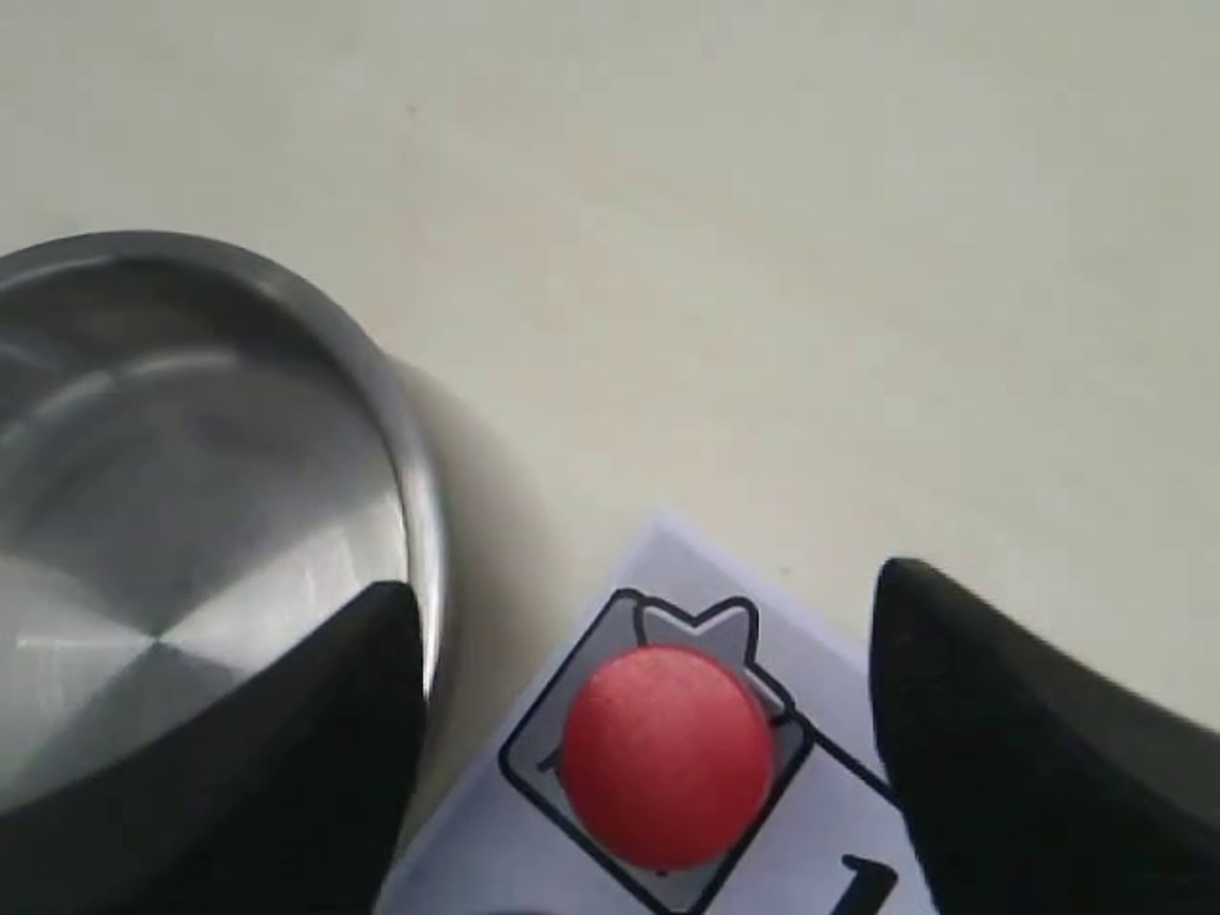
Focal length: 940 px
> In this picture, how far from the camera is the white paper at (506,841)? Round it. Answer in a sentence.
From the lens, the white paper at (506,841) is about 20 cm away.
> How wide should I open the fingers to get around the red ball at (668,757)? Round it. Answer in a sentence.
The real width of the red ball at (668,757) is roughly 3 cm.
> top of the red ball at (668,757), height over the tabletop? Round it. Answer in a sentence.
The top of the red ball at (668,757) is 6 cm above the tabletop.
